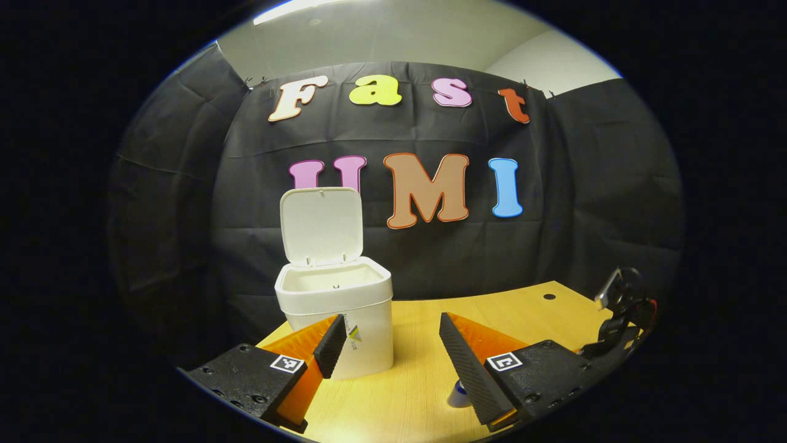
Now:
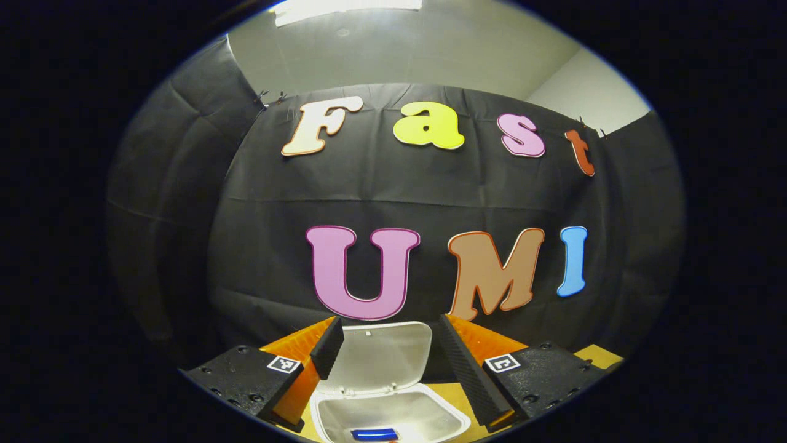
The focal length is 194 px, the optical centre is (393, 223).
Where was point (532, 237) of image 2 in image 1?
[455, 160]
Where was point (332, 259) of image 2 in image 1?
[308, 183]
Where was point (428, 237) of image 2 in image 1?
[373, 160]
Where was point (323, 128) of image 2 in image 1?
[299, 100]
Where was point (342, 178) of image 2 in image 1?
[313, 130]
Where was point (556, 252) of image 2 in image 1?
[486, 178]
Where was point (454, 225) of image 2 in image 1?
[390, 153]
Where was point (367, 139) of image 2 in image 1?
[330, 103]
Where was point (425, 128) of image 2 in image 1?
[372, 93]
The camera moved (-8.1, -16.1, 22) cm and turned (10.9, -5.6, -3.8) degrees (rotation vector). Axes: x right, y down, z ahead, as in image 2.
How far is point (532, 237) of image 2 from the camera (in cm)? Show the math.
In image 1: (455, 160)
Lens distortion: too large to triangulate
Depth ≈ 44.9 cm
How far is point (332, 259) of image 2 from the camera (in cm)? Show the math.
In image 1: (308, 183)
Lens distortion: too large to triangulate
Depth ≈ 48.7 cm
